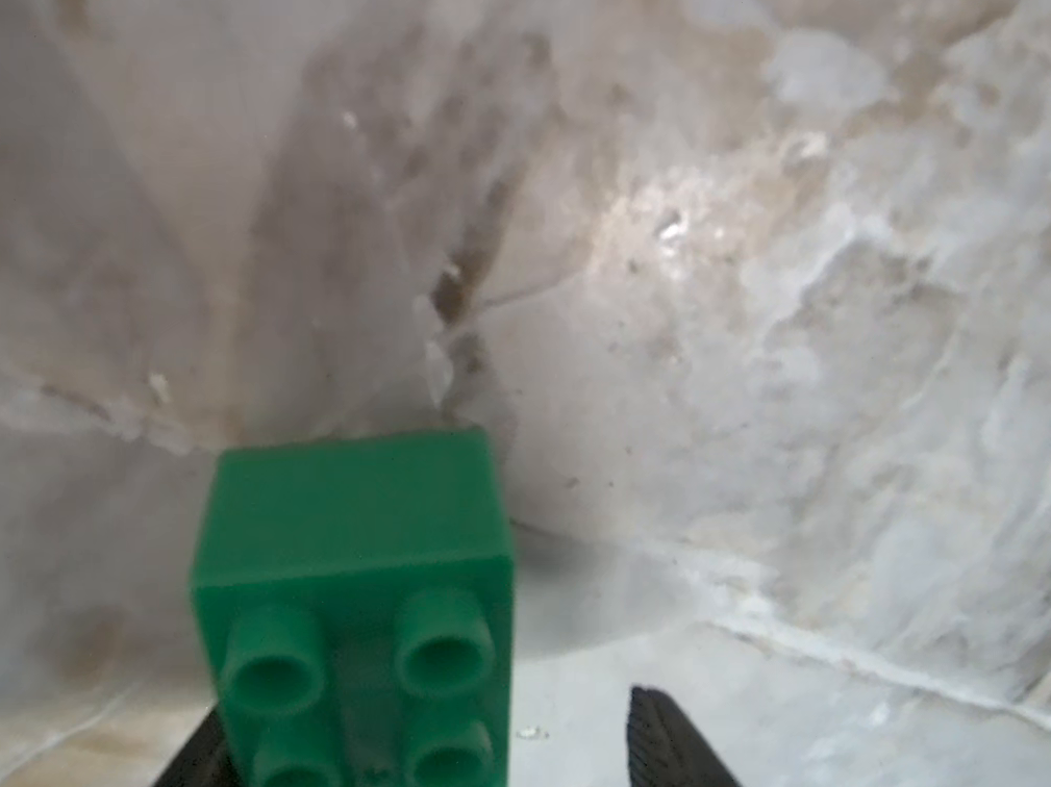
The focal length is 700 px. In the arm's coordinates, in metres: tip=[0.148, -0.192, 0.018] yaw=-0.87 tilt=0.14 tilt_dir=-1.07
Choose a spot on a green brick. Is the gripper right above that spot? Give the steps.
Green brick: pixel (351, 582)
Going straight down, the gripper lands at: (448, 729)
Offset right in the picture ≈ -0.011 m
Offset up in the picture ≈ 0.038 m
Picture right, in the arm's axes = (cos(yaw), sin(yaw)) = (cos(-0.87), sin(-0.87)) = (0.645, -0.764)
Picture up, in the arm's axes = (-sin(yaw), cos(yaw)) = (0.764, 0.645)
Move = offset right × picture right + offset up × picture up = -0.011 × (0.645, -0.764) + 0.038 × (0.764, 0.645) = (0.022, 0.033) m
New position = tip + move = (0.148, -0.192) + (0.022, 0.033) = (0.170, -0.159) m
Distance to move = √(0.022² + 0.033²) = 0.040 m
Lined up (within 0.02 m)? 0.040 ≥ 0.02, so no
